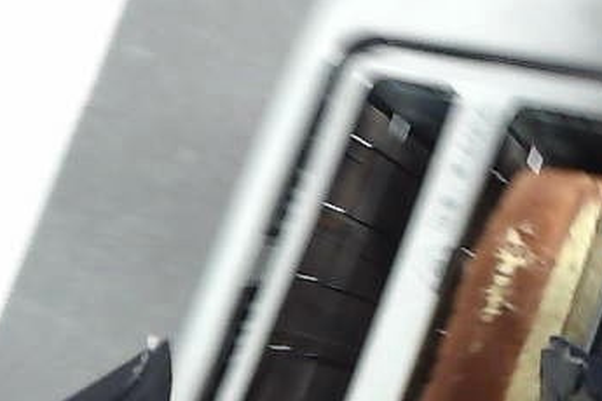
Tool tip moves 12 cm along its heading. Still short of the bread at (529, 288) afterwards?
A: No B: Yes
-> A
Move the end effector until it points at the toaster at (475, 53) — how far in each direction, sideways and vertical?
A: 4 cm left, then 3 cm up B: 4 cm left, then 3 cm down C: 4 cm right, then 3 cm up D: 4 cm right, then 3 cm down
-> C
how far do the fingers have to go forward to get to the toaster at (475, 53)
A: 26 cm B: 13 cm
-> B
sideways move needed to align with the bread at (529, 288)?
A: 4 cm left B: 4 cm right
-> B
